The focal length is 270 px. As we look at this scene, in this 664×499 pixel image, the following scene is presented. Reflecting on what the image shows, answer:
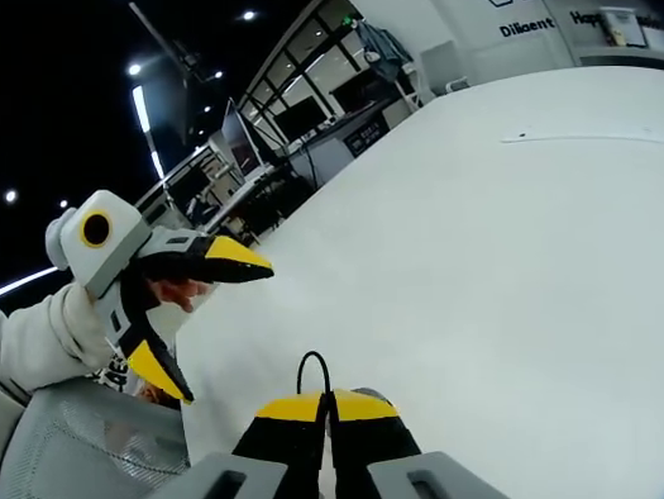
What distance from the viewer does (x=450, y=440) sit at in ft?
0.34

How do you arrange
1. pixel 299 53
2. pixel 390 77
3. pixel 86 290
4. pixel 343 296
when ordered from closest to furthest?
pixel 86 290 → pixel 343 296 → pixel 390 77 → pixel 299 53

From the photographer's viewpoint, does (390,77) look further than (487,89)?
Yes

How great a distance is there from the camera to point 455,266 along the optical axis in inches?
8.15

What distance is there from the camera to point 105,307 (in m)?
0.14

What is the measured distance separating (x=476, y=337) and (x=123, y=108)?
3941 millimetres

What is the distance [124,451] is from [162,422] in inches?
3.02

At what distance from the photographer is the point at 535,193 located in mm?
206

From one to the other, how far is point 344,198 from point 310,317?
30.0 centimetres

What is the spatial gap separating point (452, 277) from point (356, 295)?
3.78 inches

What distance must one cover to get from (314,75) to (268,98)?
4.170ft

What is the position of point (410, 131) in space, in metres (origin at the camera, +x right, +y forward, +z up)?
(0.213, 0.651, 0.319)

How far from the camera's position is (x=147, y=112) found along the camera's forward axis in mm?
2427

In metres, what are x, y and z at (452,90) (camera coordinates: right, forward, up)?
(0.842, 1.486, 1.105)

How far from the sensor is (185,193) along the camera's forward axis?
3239 mm

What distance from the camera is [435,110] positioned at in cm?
70.9

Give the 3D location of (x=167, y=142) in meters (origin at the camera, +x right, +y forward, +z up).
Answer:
(-3.021, 4.033, 2.054)

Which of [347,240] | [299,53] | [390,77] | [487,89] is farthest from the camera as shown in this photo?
[299,53]

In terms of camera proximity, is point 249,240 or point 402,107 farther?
point 249,240

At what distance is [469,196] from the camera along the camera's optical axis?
0.27 m

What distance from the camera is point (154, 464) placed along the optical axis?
0.17 metres

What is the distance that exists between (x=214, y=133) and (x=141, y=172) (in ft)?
5.85
